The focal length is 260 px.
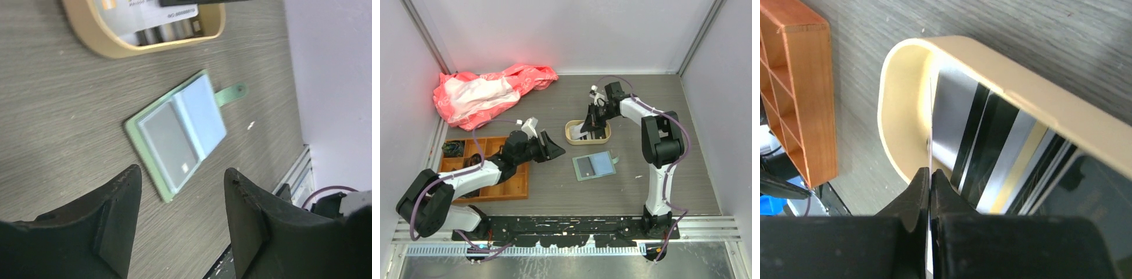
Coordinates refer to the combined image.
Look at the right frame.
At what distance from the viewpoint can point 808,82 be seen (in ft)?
0.973

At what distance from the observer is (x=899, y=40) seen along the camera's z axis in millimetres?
209

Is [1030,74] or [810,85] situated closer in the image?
[1030,74]

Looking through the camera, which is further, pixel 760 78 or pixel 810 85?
pixel 760 78

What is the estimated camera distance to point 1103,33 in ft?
0.376

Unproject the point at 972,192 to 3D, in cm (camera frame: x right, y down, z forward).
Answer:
(1.8, 3.6, 17.5)

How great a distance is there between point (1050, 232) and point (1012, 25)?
13.3cm

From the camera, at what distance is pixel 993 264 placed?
3.0 cm

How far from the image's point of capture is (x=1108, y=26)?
0.112 meters

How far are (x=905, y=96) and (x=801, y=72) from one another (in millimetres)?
174

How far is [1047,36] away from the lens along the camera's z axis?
5.14 inches

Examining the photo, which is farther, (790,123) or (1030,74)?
(790,123)

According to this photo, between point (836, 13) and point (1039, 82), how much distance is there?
23.3cm

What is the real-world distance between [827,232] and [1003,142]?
122 millimetres

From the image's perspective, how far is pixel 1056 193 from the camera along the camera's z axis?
127mm

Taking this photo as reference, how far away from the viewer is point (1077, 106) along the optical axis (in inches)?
4.42

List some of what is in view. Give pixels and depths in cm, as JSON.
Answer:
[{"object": "cards", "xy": [982, 140], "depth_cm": 15.5}, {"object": "tray", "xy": [1042, 110], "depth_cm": 10.1}]

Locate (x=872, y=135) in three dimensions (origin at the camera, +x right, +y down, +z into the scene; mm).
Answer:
(-88, -5, 297)
